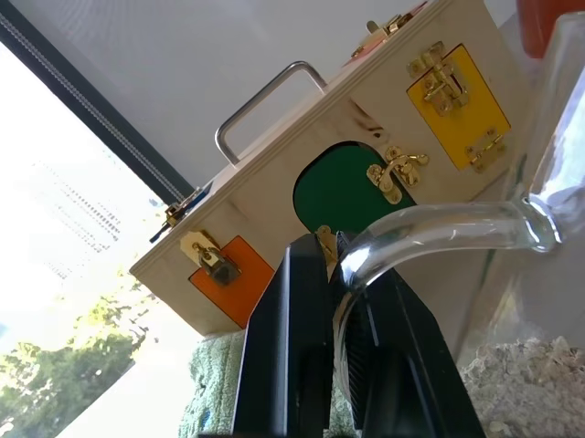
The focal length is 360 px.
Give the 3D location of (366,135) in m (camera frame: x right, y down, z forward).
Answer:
(0.045, -0.054, 0.224)

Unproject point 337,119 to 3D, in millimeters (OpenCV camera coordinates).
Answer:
(26, -61, 214)

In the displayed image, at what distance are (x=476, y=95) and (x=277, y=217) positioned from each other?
6.13 inches

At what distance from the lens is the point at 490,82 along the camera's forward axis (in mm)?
237

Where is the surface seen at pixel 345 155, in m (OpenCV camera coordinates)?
(0.033, -0.041, 0.225)

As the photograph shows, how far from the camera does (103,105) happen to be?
0.523 meters

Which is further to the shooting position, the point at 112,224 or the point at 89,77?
the point at 112,224

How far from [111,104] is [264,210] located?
42.8 centimetres

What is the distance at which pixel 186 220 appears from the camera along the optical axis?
21.7cm

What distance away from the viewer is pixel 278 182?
0.216 m

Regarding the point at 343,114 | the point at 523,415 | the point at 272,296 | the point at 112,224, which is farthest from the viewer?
the point at 112,224

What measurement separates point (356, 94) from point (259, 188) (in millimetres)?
80

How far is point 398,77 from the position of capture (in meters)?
0.218

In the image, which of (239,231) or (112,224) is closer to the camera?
(239,231)

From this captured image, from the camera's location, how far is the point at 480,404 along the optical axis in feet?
0.440

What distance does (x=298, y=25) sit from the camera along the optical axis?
1.713 feet

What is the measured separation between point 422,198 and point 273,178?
0.107 meters

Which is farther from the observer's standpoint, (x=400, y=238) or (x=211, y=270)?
(x=211, y=270)

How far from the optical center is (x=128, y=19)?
496 millimetres

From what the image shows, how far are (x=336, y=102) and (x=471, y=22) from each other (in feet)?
0.326

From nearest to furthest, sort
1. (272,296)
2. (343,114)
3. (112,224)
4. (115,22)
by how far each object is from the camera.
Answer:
(272,296) < (343,114) < (115,22) < (112,224)

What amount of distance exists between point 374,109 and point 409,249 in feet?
0.539

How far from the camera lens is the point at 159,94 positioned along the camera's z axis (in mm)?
526
